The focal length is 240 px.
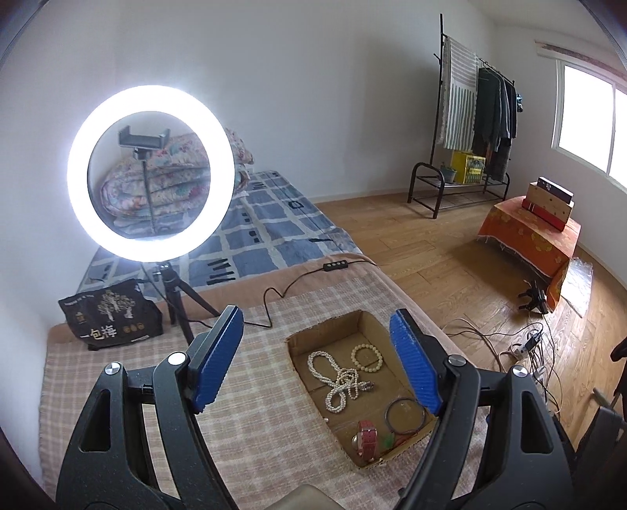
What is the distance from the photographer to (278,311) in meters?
0.516

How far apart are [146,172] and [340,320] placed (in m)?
0.398

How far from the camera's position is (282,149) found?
5.006 feet

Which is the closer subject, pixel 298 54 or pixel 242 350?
pixel 242 350

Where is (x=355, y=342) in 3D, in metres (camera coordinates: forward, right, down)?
(0.442, 0.080, 0.184)

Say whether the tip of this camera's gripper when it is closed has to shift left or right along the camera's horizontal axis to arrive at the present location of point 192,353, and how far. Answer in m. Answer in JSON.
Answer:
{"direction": "left", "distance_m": 0.046}

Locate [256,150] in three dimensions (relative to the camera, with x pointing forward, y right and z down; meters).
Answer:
(1.459, -0.373, -0.628)

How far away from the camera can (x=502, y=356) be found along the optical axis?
2.242 feet

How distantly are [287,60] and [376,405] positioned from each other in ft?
5.616

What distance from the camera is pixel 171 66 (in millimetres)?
927

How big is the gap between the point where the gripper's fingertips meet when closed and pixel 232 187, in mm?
238

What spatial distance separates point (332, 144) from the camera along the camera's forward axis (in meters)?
1.645

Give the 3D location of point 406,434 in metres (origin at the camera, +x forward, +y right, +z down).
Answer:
(0.275, 0.145, 0.293)

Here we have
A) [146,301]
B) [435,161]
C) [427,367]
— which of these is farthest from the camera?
[435,161]

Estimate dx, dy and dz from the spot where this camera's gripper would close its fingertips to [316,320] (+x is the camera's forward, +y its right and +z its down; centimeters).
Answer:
(36.7, 0.7, 11.9)

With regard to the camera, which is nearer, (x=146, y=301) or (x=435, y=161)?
(x=146, y=301)

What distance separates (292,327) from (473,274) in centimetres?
114.3

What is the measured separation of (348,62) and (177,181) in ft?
4.537

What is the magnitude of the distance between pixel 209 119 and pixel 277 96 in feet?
4.424

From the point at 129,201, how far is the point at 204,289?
2.164 ft

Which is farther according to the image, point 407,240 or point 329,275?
point 407,240

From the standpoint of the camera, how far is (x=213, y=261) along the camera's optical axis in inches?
27.18

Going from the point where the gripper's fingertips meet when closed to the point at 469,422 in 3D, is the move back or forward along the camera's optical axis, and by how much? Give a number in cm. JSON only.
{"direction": "back", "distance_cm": 8.7}

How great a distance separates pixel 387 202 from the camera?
1.917 metres

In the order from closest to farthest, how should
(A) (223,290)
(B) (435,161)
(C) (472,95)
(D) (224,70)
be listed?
(A) (223,290), (D) (224,70), (C) (472,95), (B) (435,161)

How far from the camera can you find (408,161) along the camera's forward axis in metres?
1.991

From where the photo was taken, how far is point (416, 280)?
3.624 ft
